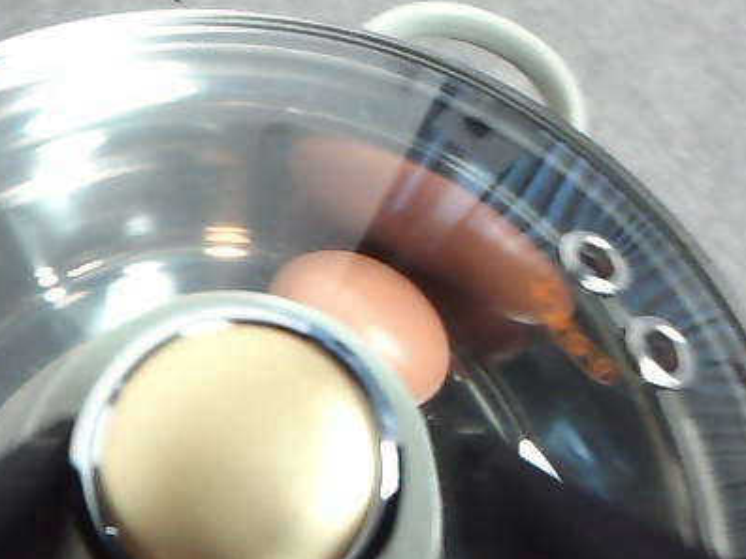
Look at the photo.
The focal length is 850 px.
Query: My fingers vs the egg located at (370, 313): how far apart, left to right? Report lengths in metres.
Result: right 0.032
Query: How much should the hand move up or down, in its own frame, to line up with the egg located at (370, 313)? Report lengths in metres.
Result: down 0.028
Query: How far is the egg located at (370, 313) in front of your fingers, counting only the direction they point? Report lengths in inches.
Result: 4.4
